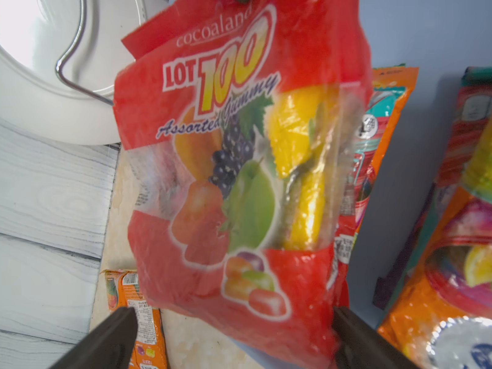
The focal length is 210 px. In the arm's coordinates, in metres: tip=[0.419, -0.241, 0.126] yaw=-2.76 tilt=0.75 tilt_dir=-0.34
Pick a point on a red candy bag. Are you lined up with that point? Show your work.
Red candy bag: pixel (243, 91)
Spot straight below the gripper: (293, 254)
Gap right in the picture ≈ 0.019 m, ignoring height (the point only appears left of the landing spot because of the viewpoint)
Gap up in the picture ≈ 0.084 m
Picture right, in the arm's axes = (cos(yaw), sin(yaw)) = (cos(-2.76), sin(-2.76)) = (-0.928, -0.372)
Picture up, in the arm's axes = (-sin(yaw), cos(yaw)) = (0.372, -0.928)
Move = gap right × picture right + gap up × picture up = 0.019 × (-0.928, -0.372) + 0.084 × (0.372, -0.928) = (0.014, -0.085) m
Target = tip + move = (0.419, -0.241) + (0.014, -0.085) = (0.433, -0.326) m
Distance to move = √(0.014² + (-0.085)²) = 0.086 m
Lined up (within 0.02 m)? 0.086 ≥ 0.02, so no
